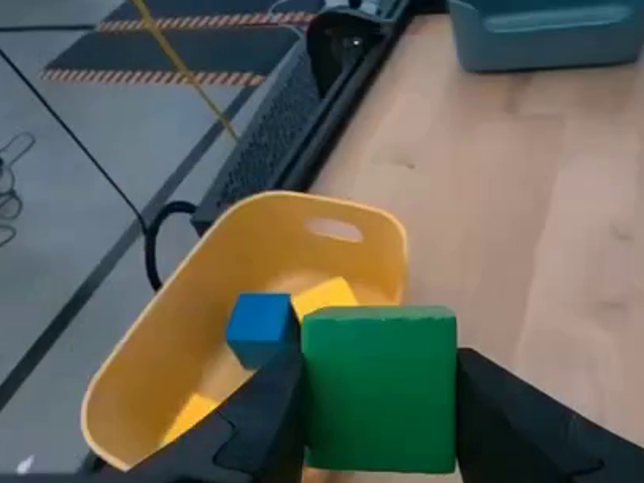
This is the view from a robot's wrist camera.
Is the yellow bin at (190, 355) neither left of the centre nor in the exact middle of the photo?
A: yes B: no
B
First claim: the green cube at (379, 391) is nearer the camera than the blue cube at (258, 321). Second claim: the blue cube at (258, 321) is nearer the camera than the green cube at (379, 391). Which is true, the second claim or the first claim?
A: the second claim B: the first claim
B
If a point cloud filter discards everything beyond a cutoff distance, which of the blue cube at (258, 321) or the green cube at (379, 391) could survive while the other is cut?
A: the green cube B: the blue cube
A
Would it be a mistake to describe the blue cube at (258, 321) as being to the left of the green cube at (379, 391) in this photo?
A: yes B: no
B
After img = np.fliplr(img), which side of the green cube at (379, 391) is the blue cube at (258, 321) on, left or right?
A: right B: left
A
